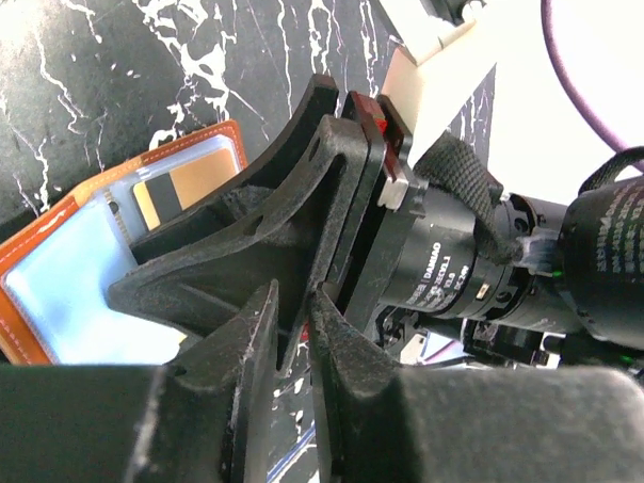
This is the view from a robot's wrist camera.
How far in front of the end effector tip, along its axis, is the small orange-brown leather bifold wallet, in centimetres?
7.4cm more.
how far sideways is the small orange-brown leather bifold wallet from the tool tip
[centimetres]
For the small orange-brown leather bifold wallet: 5.1cm left.
